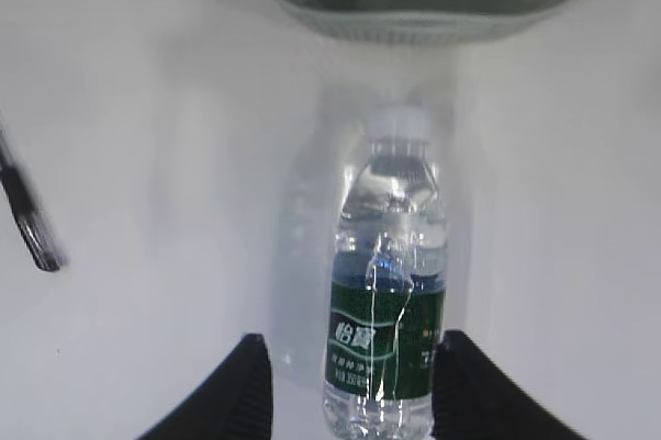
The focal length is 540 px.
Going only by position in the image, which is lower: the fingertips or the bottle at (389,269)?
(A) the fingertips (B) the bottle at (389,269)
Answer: A
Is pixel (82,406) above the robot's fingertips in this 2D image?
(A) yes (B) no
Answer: B
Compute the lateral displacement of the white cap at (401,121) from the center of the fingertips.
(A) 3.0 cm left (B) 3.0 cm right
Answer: B
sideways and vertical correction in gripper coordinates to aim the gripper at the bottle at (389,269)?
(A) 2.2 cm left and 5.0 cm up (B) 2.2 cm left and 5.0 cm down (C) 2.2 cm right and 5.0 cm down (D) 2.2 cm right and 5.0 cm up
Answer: C
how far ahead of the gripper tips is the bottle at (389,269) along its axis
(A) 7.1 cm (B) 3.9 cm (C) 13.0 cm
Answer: C
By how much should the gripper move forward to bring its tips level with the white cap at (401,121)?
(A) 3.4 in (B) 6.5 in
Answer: B
